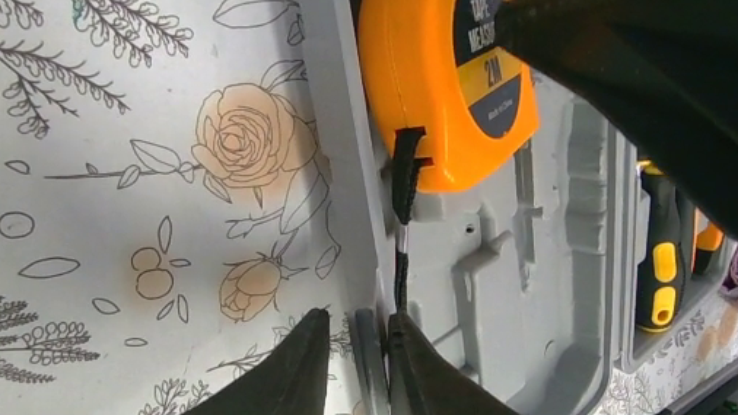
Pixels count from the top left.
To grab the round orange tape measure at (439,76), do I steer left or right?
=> right
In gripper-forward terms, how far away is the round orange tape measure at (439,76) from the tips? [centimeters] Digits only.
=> 3.1
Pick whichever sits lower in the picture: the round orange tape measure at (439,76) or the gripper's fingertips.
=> the gripper's fingertips
